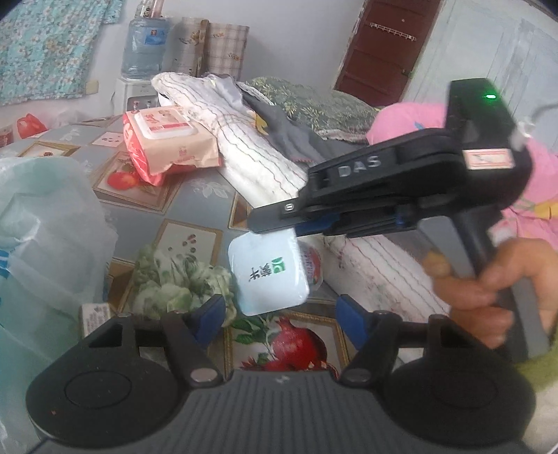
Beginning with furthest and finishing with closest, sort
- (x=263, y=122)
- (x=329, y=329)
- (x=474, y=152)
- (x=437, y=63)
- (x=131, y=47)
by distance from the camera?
(x=437, y=63) > (x=131, y=47) > (x=263, y=122) > (x=329, y=329) > (x=474, y=152)

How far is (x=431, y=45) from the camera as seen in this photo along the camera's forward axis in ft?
5.478

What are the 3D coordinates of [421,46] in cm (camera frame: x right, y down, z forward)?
(134.5, -183.4, 174.2)

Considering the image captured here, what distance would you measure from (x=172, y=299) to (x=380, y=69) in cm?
285.9

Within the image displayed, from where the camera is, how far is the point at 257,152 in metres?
0.323

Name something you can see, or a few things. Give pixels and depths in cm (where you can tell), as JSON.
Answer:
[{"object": "translucent pale blue plastic bag", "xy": [45, 238]}, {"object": "desk", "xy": [195, 195], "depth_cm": 31.8}, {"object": "grey cloth", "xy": [289, 136], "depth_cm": 38.0}, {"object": "strawberry label", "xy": [313, 268]}, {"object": "crumpled green-and-white fabric scrunchie", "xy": [178, 283], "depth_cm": 18.6}]

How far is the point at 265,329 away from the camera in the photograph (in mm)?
214

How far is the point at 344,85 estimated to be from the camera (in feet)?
8.152

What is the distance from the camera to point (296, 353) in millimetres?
202

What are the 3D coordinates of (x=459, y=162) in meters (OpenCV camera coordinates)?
(0.089, -0.037, 0.105)

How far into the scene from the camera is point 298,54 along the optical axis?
1959mm

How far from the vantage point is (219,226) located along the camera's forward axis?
0.947 feet

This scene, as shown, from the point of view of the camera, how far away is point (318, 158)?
14.57 inches

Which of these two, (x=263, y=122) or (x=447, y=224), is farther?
(x=263, y=122)

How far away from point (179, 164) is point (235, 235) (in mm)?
127

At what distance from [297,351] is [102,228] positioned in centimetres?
18.7

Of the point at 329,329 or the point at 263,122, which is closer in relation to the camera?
the point at 329,329

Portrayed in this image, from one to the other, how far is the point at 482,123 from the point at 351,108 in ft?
2.254
